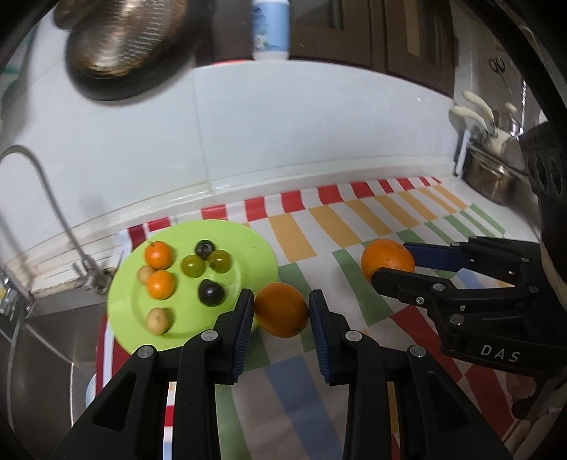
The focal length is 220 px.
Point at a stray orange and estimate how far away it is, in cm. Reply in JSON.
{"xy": [280, 307], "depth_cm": 11.2}
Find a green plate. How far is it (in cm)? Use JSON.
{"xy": [254, 267], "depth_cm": 24.9}
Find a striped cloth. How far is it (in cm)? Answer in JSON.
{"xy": [280, 411], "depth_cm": 13.8}
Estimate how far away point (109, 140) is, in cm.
22.2
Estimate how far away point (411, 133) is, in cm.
40.1
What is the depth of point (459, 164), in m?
0.48
